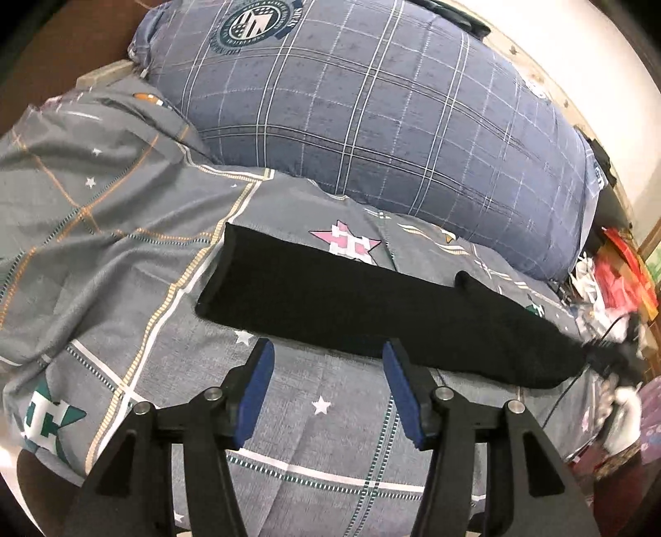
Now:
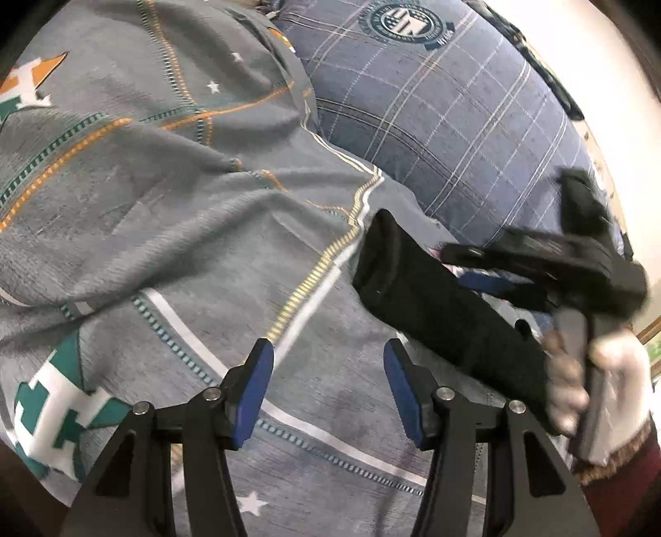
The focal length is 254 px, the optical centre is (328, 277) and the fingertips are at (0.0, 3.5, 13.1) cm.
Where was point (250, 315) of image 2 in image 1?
[129, 342]
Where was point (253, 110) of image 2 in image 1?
[126, 182]
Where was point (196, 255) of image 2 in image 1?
[95, 312]
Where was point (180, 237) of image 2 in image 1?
[76, 306]
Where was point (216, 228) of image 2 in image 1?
[97, 292]
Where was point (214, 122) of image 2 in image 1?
[93, 213]
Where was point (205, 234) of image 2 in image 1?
[90, 299]
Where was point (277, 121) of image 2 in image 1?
[147, 181]
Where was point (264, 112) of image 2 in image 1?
[135, 178]
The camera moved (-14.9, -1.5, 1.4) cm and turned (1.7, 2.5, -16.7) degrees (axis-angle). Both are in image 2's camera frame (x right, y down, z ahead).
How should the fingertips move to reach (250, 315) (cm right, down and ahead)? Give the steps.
In image 1: (129, 342)
Lens distortion: too large to triangulate
Estimated depth ≈ 14.4 cm
Right of the camera ≈ -4.6 cm
Down from the camera ≈ 2.2 cm
Offset = (right, down, depth) − fingertips = (-4.6, 2.2, 14.4) − (0.0, 3.5, 13.1) = (-4.6, -1.3, 1.3) cm
Is that point where the fingertips would close? no
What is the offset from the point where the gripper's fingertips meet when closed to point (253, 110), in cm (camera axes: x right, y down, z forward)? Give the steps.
In image 1: (126, 182)
Lens distortion: too large to triangulate
Estimated depth ≈ 21.6 cm
Right of the camera ≈ -7.9 cm
Down from the camera ≈ -17.6 cm
Offset = (right, down, depth) − fingertips = (-7.9, -17.6, 21.6) − (0.0, 3.5, 13.1) = (-7.9, -21.1, 8.5) cm
Is that point where the fingertips would close? no
